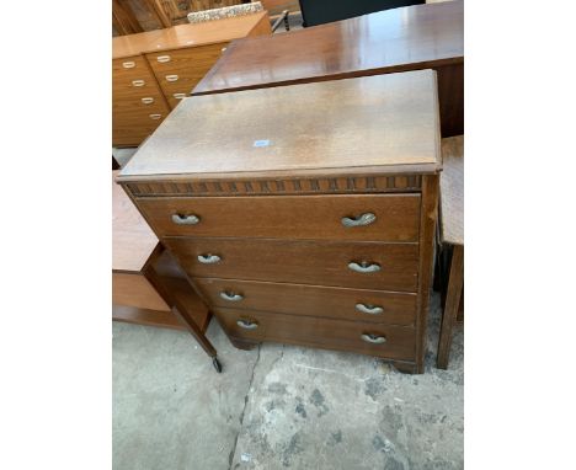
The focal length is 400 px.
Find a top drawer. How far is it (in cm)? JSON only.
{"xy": [288, 215], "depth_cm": 97.8}
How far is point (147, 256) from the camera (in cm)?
126.7
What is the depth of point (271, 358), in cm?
167.9
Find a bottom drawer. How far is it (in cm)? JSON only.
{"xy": [319, 332], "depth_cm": 140.8}
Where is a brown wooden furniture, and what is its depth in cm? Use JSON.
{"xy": [303, 211], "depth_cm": 95.2}
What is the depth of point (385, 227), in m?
0.933
